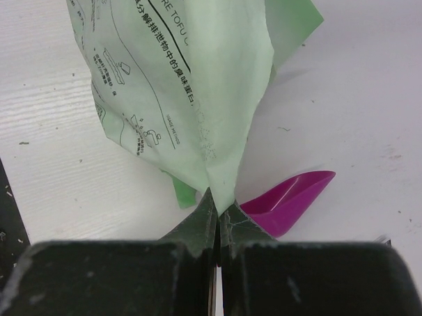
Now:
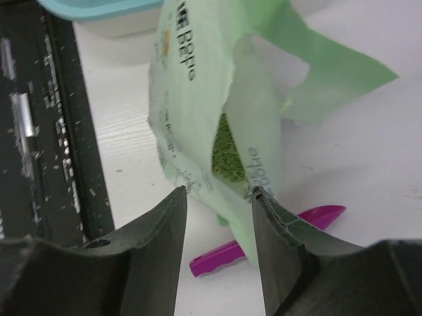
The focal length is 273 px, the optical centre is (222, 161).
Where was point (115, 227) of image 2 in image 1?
[28, 229]
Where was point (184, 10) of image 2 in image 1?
out of view
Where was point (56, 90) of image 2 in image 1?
out of view
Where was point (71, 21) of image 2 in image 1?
out of view
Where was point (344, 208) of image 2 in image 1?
[333, 174]
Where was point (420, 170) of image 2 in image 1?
[395, 127]
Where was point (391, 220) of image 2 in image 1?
[370, 184]
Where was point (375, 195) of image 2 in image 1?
[354, 157]
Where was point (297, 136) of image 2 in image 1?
[269, 90]
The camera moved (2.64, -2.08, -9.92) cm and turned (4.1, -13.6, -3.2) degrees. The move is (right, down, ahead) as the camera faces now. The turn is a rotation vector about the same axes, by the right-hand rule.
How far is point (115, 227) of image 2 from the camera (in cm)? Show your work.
Same point in image 1: (28, 229)
Lens distortion: small
Corrected for the turn = (28, 229) rotated by (-4.1, 13.6, 3.2) degrees = (107, 232)
Shift in x = 107 - 115 = -8 px, too small to triangulate
Depth ≈ 40.4 cm
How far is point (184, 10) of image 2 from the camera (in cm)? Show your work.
Same point in image 1: out of view, so can't triangulate
Depth ≈ 17.1 cm
